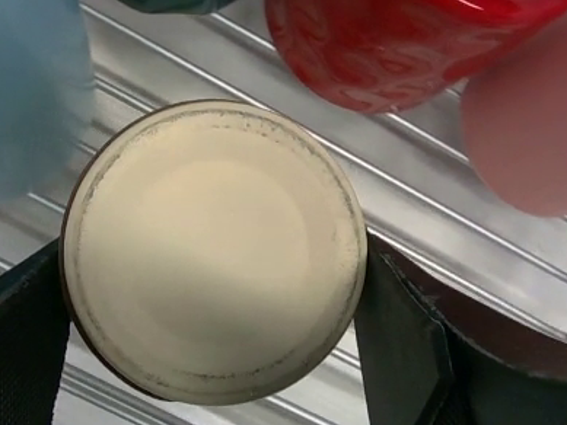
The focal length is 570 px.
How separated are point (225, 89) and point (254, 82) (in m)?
0.015

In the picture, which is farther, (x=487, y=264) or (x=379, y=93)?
(x=487, y=264)

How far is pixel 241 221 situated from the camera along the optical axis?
4.80 inches

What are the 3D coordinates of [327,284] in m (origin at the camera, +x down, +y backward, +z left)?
(0.016, -0.125, -0.009)

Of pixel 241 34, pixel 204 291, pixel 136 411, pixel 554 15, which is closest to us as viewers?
pixel 204 291

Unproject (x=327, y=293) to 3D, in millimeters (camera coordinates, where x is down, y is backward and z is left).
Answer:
(17, -125, -9)

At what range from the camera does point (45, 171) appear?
0.590 feet

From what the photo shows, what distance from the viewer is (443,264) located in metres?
0.281

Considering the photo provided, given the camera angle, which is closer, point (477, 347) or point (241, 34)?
point (477, 347)

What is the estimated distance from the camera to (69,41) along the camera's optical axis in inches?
5.42

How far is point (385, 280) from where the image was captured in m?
0.120

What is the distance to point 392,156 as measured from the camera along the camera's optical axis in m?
0.280

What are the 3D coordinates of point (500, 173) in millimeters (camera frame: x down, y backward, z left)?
(-15, -226, -84)

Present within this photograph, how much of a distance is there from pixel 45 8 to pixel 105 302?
65 mm

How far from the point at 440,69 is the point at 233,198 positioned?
95 mm

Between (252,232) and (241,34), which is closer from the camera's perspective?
(252,232)

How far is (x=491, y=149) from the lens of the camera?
0.223m

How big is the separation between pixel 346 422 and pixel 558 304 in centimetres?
12.5

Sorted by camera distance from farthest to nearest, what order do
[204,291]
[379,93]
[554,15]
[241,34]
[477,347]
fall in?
[241,34], [379,93], [554,15], [204,291], [477,347]

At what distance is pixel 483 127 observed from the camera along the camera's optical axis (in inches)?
8.80

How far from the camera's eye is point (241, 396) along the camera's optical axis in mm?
121

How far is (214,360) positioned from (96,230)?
0.036 metres
